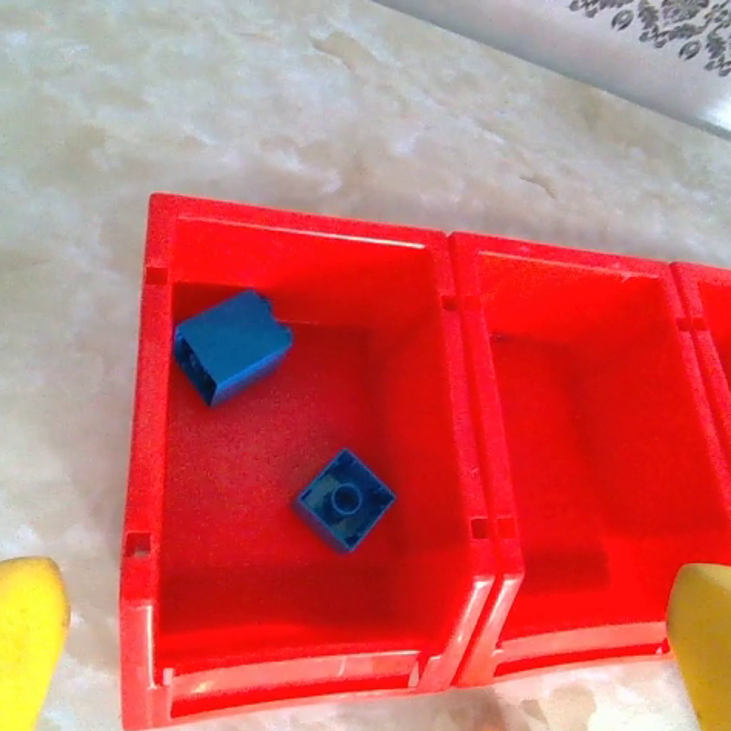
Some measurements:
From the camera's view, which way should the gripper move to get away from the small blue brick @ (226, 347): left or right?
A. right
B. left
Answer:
A
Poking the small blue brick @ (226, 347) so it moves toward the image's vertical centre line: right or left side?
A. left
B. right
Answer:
A
